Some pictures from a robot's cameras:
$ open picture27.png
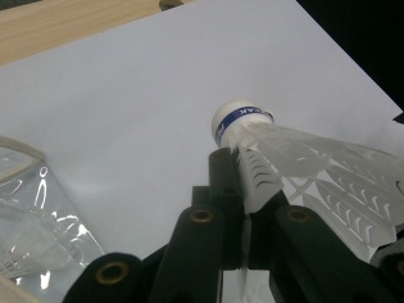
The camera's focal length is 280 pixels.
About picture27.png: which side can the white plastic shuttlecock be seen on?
Left.
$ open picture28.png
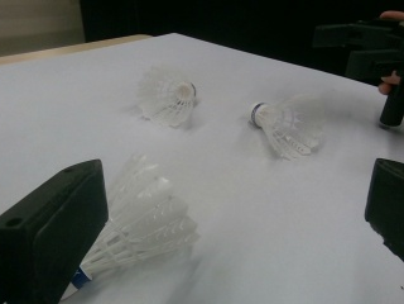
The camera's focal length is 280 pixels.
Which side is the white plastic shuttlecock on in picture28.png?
Right.
